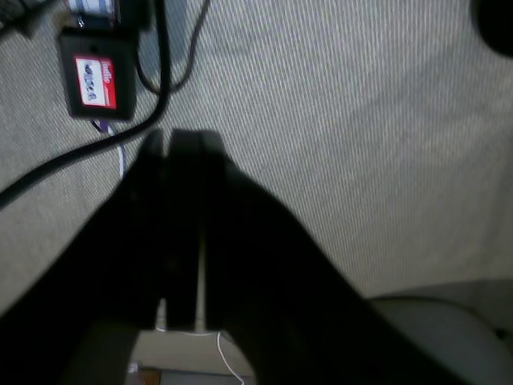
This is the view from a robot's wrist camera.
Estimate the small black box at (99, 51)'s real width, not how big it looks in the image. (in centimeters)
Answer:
9.7 cm
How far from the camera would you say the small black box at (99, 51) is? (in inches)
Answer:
23.3 in
